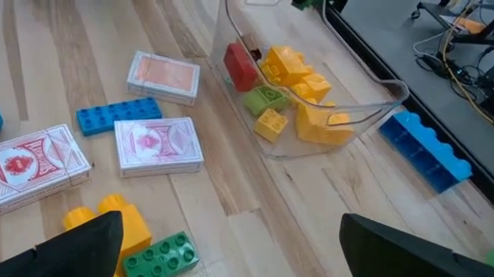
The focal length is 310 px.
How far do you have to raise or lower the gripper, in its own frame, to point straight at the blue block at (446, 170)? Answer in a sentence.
Move the gripper 9.1 centimeters down.
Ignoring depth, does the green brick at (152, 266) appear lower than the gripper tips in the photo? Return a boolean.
True.
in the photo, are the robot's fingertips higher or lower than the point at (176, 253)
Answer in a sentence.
The robot's fingertips are higher in the photo.
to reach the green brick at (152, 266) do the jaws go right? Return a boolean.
false
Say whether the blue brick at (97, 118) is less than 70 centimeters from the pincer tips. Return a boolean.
true
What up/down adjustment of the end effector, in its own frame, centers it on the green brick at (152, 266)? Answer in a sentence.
It's 11.8 centimeters down.
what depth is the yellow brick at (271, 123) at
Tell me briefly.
Roughly 37.7 centimeters from the viewpoint.
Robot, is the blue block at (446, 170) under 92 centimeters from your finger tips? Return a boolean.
true
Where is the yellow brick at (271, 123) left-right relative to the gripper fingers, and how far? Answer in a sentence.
I'd say 7.0 centimeters right.
